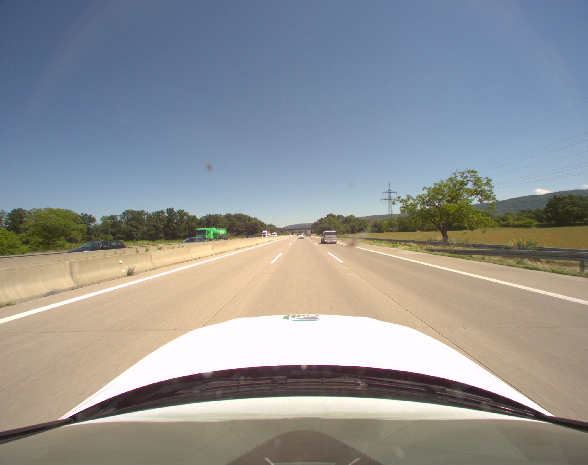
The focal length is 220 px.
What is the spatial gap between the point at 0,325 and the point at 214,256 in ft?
38.4

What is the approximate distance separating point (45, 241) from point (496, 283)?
265ft

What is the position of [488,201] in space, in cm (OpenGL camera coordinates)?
(2383, 364, -2751)

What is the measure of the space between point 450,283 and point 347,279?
2.98 m

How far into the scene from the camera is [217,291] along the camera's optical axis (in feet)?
19.6

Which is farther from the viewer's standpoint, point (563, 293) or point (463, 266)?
point (463, 266)

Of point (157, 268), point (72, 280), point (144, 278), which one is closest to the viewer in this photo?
point (72, 280)

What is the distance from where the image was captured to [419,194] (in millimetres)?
30550

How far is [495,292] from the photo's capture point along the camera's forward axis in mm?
5409

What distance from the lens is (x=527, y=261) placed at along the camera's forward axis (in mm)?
10872

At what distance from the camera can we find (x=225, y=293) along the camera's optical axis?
5713mm

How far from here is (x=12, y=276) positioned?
17.3ft

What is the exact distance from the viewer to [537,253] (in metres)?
8.95

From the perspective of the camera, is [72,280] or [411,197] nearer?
[72,280]

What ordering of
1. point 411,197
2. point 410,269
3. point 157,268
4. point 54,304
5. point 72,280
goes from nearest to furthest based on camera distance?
point 54,304 → point 72,280 → point 410,269 → point 157,268 → point 411,197

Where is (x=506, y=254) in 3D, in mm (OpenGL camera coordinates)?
(9725, -1054, -10248)

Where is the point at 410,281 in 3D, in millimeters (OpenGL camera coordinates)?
(3466, -1529, -6757)

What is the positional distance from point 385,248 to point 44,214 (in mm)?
73992

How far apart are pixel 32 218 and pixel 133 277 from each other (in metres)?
71.9

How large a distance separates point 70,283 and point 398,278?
9.96 meters

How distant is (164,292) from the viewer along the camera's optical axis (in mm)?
6041

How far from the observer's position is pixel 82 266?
6975 mm

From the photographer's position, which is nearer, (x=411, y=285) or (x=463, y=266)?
(x=411, y=285)
